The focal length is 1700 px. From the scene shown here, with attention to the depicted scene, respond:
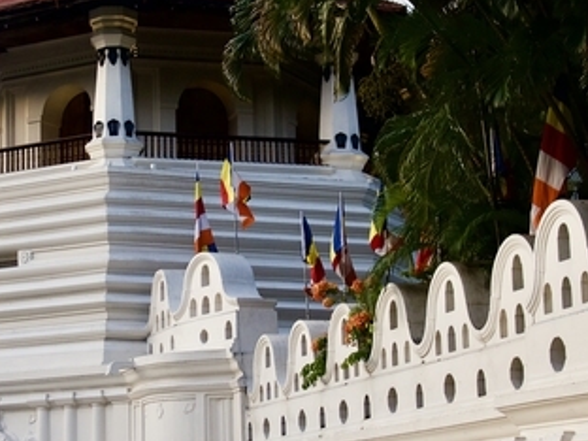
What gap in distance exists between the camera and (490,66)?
1347cm

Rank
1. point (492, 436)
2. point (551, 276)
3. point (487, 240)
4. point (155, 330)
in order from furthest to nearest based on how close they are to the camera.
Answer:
1. point (155, 330)
2. point (487, 240)
3. point (492, 436)
4. point (551, 276)

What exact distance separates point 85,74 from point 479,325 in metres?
13.9

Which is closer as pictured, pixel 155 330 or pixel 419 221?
pixel 419 221

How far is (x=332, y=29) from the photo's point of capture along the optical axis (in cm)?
1663

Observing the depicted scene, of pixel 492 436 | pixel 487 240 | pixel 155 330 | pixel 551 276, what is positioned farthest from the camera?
pixel 155 330

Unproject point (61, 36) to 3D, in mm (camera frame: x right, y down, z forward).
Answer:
(-3408, -2693, 24717)

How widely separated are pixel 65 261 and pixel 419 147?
9.04 metres

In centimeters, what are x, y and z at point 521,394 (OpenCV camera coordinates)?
(129, 99, 973)

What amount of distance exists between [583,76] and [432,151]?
185 centimetres

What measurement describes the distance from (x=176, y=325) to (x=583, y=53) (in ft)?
27.6

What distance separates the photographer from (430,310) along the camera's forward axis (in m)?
12.5

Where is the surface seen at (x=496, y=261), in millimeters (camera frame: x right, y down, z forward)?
(1295, 260, 10957)

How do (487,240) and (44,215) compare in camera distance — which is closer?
(487,240)

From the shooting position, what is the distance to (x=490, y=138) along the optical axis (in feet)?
47.3

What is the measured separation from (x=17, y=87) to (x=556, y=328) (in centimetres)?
1711

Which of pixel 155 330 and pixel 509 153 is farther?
pixel 155 330

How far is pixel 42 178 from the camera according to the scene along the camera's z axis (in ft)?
74.4

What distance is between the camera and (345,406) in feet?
48.1

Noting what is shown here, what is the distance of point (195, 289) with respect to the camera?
19.9 meters

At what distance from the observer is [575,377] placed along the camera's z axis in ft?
30.2

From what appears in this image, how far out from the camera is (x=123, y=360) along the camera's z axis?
21.2 meters

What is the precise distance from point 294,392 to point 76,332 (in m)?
6.30
